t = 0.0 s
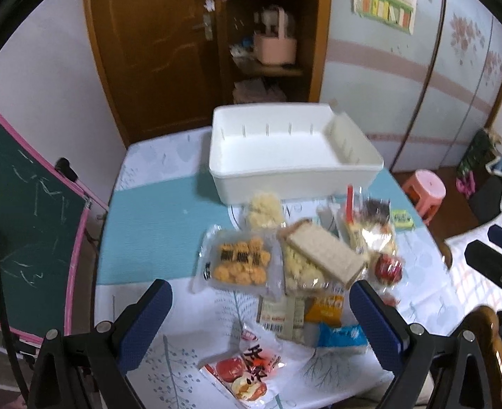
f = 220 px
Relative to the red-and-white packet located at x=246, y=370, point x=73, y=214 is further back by thirty-three centimetres.
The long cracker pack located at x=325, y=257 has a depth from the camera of twenty-seven centimetres.
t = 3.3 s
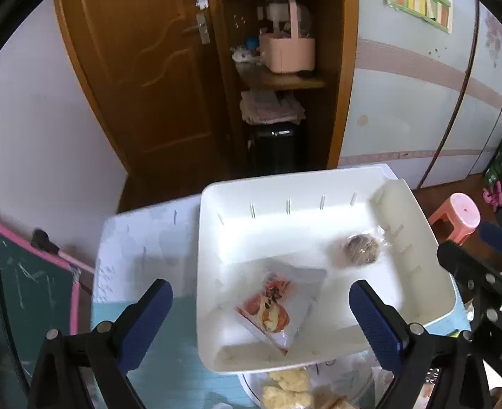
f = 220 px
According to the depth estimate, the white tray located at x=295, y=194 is thirty-three centimetres from the camera.
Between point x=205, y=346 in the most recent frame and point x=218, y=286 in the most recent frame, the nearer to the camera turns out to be point x=205, y=346 in the most recent frame.
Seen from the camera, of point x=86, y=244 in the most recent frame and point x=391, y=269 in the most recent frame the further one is point x=86, y=244 in the most recent frame.
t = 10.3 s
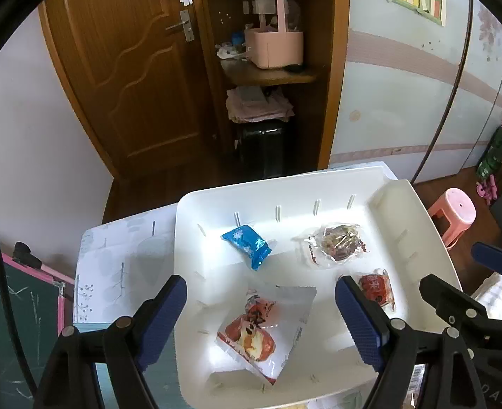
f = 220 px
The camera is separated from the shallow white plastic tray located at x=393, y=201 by twenty-eight centimetres.
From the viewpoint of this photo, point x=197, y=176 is one hundred thirty-six centimetres away.
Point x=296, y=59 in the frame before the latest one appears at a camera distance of sixty-six centimetres.
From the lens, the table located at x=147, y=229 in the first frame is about thirty-seven centimetres away.
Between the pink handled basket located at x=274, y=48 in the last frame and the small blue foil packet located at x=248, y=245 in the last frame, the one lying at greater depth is the pink handled basket.
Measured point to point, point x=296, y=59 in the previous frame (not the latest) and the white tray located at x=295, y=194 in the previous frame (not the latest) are sixty-three centimetres apart.
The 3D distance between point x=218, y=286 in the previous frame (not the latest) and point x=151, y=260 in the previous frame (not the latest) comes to fourteen centimetres.
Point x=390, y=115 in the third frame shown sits seventy-two centimetres from the camera.
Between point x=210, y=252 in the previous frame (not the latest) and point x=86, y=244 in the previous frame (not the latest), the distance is one hundred two centimetres.
